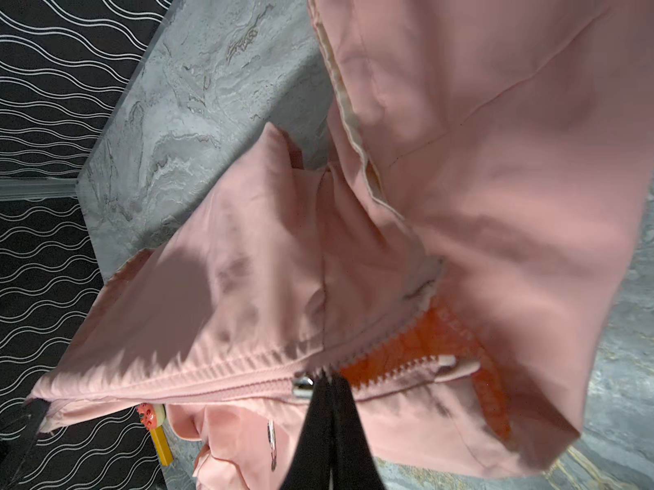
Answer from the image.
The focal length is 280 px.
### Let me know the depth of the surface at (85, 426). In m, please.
The depth is 0.629 m.

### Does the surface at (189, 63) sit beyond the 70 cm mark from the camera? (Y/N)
N

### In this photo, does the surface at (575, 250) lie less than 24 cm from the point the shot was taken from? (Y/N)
Y

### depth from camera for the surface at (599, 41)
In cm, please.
12.0 cm from the camera.

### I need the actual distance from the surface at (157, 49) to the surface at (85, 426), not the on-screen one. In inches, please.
Straight line: 29.5 in.

